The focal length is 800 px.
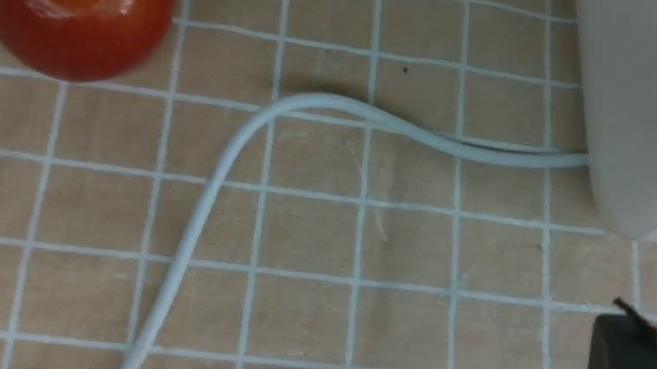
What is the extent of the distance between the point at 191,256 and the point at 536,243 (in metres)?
0.171

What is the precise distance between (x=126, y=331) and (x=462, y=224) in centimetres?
16.6

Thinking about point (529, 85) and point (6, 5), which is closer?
point (6, 5)

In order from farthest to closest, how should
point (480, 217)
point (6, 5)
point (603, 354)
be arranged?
point (480, 217), point (6, 5), point (603, 354)

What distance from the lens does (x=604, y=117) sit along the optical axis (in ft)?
1.204

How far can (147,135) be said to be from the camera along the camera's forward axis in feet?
1.292

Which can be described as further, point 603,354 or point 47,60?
point 47,60

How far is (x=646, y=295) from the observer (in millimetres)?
408

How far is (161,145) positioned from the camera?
393mm

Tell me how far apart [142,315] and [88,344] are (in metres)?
0.024

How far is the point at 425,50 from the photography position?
16.90 inches

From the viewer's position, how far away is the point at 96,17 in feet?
1.124

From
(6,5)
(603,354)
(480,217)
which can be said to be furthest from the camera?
(480,217)

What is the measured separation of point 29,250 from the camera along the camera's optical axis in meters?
0.371

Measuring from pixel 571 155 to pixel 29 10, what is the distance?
0.262 meters

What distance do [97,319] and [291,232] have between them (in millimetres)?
92

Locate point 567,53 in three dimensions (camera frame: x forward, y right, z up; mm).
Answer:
(442, 135, 74)

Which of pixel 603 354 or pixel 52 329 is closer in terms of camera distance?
pixel 603 354

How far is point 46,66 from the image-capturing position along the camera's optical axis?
1.173 ft

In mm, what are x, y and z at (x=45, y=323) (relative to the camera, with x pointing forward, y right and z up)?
(363, -120, -59)

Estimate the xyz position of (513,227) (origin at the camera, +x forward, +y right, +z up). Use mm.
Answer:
(409, 96, -23)

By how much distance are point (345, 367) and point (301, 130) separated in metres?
0.118

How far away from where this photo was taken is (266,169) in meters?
0.397
